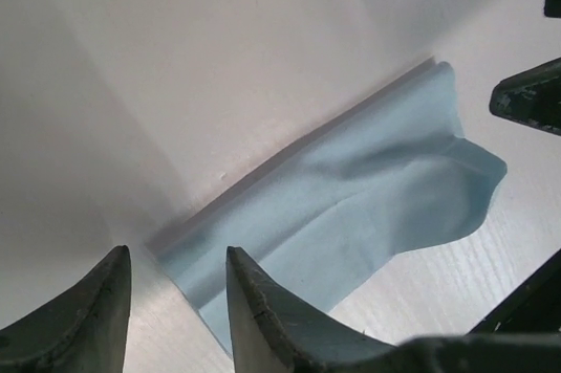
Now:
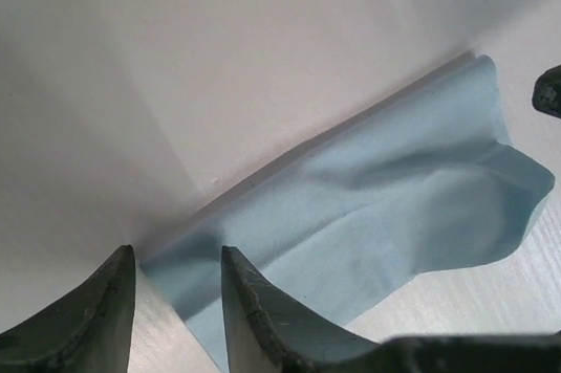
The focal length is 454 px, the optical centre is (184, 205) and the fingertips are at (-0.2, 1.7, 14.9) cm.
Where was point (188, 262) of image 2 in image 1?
[198, 253]
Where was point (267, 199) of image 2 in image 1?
[271, 190]
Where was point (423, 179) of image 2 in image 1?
[401, 169]
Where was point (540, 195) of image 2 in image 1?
[496, 179]
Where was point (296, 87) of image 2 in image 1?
[292, 89]
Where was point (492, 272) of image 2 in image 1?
[455, 249]
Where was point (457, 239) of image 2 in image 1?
[429, 221]
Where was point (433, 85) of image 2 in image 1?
[405, 86]
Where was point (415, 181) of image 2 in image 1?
[395, 171]
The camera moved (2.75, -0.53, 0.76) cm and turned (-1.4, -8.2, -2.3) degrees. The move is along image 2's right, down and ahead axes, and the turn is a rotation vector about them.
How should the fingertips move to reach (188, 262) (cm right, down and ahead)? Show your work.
In image 1: (198, 253)
Lens distortion: small
Without the rotation = (198, 253) rotated by (1.4, 8.2, 2.3) degrees = (262, 244)
Parallax in x = 262 − 188 = 74 px
Pixels from centre = 262 − 184 = 78 px
Depth = (focal length × move right − pixels from centre × move ahead) ÷ parallax = (454 × 2.75 − 78 × 0.76) ÷ 74 = (1248.5 − 59.28) ÷ 74 = 1189.22 ÷ 74 = 16.1 cm
Right of the camera = (x − centre x) × depth ÷ focal length = (188 − 184) × 16.1 ÷ 454 = 0.1 cm
Down from the camera = (y − centre y) × depth ÷ focal length = (262 − 205) × 16.1 ÷ 454 = 2.0 cm
Offset = (right, down, depth) − fingertips = (0.1, 2.0, 16.1) − (-0.2, 1.7, 14.9) = (0.3, 0.3, 1.2) cm
Between the fingers? maybe
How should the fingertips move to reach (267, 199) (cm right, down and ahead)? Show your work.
In image 1: (271, 190)
Lens distortion: small
Without the rotation = (271, 190) rotated by (1.4, 8.2, 2.3) degrees = (342, 183)
Parallax in x = 342 − 267 = 75 px
Pixels from centre = 342 − 184 = 158 px
Depth = (focal length × move right − pixels from centre × move ahead) ÷ parallax = (454 × 2.75 − 158 × 0.76) ÷ 75 = (1248.5 − 120.08) ÷ 75 = 1128.42 ÷ 75 = 15.0 cm
Right of the camera = (x − centre x) × depth ÷ focal length = (267 − 184) × 15.0 ÷ 454 = 2.7 cm
Down from the camera = (y − centre y) × depth ÷ focal length = (199 − 205) × 15.0 ÷ 454 = -0.2 cm
Offset = (right, down, depth) − fingertips = (2.7, -0.2, 15.0) − (-0.2, 1.7, 14.9) = (2.9, -1.9, 0.1) cm
Between the fingers? no
